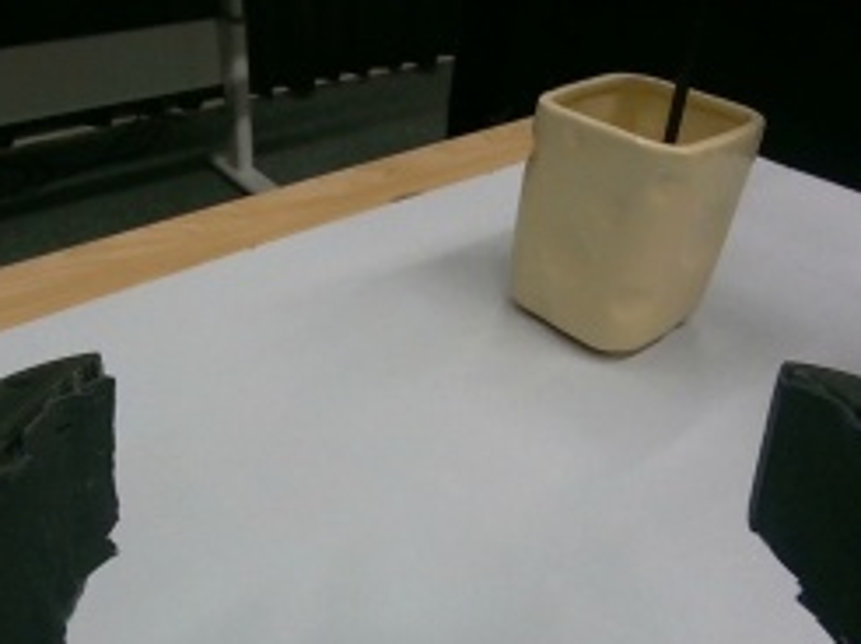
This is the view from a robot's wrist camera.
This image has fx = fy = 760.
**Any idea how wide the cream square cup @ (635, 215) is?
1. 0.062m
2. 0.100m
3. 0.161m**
2

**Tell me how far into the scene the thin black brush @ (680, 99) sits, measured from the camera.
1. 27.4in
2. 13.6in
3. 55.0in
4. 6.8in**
2

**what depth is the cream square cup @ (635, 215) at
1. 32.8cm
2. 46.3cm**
1

